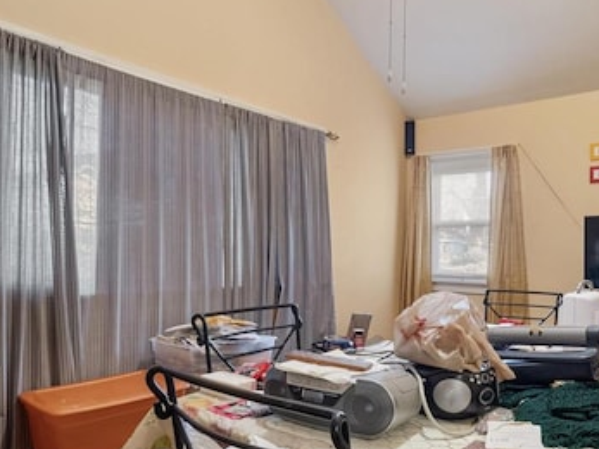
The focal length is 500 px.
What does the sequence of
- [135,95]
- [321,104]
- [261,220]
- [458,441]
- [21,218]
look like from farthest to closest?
[321,104] > [261,220] > [135,95] > [21,218] > [458,441]

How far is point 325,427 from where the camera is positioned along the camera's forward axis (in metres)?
0.96

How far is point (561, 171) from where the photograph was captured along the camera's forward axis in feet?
12.4

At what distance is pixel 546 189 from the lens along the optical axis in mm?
3857

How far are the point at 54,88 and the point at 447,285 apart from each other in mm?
3340

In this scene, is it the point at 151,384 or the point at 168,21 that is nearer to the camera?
the point at 151,384

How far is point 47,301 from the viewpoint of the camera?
7.51 ft

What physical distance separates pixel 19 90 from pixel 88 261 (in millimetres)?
763

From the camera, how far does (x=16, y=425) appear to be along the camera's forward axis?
216cm

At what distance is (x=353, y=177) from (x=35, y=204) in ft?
7.91

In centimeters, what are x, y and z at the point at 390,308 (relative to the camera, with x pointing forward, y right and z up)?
(446, 86, -78)

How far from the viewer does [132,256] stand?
2.60 metres

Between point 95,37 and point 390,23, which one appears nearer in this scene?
point 95,37

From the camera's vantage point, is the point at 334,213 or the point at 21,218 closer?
the point at 21,218

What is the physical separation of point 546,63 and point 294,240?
234cm

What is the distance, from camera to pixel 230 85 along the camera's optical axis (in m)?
3.18

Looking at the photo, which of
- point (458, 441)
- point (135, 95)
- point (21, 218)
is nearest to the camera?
point (458, 441)

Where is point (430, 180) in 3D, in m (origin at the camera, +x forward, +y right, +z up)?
(4.56, 1.25, 0.40)

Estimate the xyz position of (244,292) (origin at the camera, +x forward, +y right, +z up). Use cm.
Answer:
(312, -32, -43)

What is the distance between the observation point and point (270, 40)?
3.47 m

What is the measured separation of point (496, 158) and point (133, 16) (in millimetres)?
2893

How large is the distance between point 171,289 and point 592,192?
314 centimetres

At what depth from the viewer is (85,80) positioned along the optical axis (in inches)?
98.8
